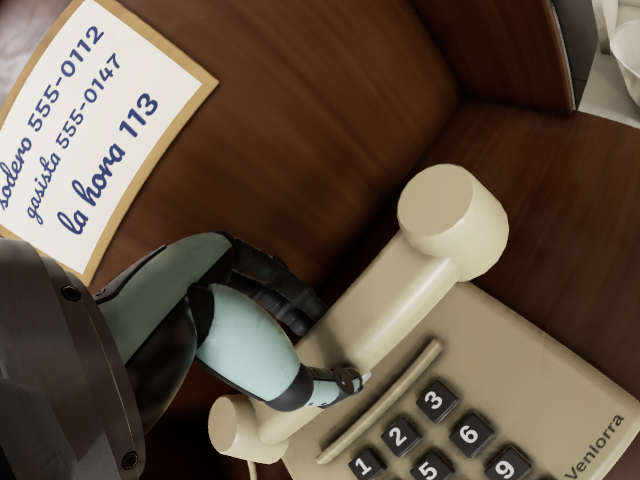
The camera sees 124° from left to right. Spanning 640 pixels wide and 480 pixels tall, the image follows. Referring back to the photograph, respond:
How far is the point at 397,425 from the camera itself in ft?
0.499

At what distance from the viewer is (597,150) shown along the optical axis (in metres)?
0.172

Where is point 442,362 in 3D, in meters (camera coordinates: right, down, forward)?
(0.077, 0.077, 0.163)

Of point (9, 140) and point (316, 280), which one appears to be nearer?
point (9, 140)

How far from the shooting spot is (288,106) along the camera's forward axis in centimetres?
22.5

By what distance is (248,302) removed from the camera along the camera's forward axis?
3.18 inches

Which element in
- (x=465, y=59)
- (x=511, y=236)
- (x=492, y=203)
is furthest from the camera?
(x=465, y=59)

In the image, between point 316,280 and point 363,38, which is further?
point 316,280

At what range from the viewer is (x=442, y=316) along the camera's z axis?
0.179m

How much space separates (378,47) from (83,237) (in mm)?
307

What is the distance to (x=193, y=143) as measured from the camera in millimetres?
202

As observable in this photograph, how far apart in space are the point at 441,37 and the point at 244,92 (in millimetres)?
218

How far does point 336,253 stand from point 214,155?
163 mm

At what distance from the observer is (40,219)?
6.08 inches

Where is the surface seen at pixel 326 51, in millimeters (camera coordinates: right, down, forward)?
(6, -162, 218)

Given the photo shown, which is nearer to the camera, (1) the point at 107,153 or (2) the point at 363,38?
(1) the point at 107,153

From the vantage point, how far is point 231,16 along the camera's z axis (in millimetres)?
171

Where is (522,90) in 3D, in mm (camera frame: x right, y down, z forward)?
(209, -154, 227)

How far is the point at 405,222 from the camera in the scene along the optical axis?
127 millimetres

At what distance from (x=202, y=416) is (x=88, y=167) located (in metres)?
0.328

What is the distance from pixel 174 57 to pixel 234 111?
64 millimetres

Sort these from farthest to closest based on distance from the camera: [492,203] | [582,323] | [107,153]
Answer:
[107,153] > [582,323] > [492,203]

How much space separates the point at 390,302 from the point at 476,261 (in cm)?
4.3
